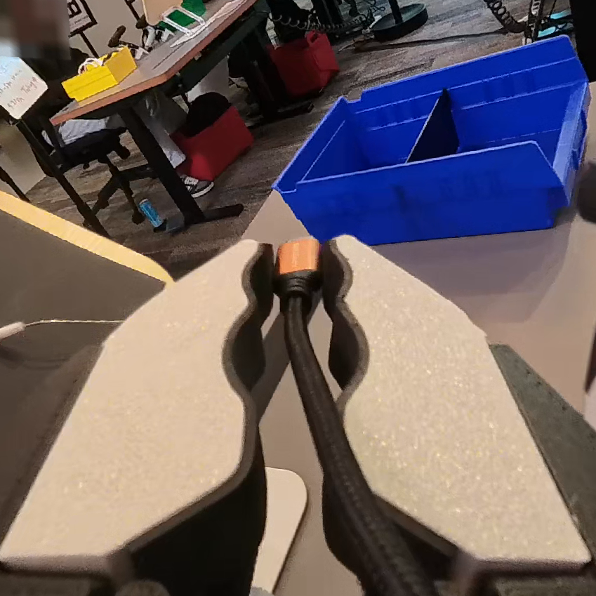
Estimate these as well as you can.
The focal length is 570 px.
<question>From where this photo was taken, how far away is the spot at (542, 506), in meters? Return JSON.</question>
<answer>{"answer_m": 0.068}</answer>
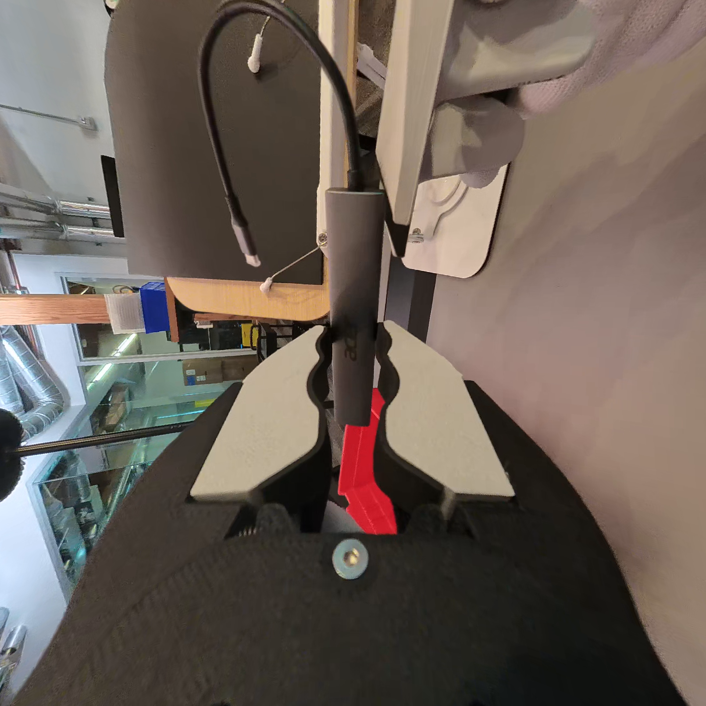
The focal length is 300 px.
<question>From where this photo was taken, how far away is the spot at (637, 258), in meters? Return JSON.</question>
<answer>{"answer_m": 0.207}</answer>
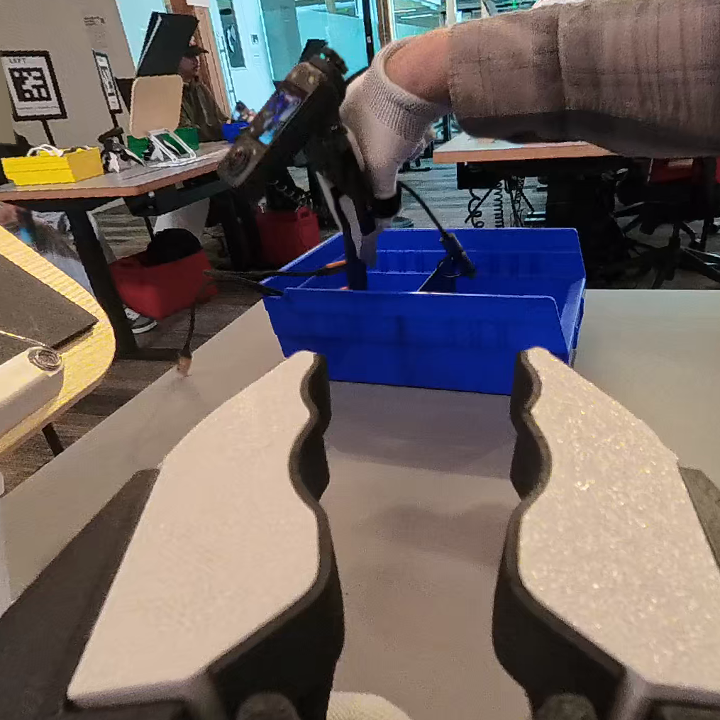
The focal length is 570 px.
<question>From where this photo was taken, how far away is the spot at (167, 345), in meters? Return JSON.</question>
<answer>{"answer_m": 2.746}</answer>
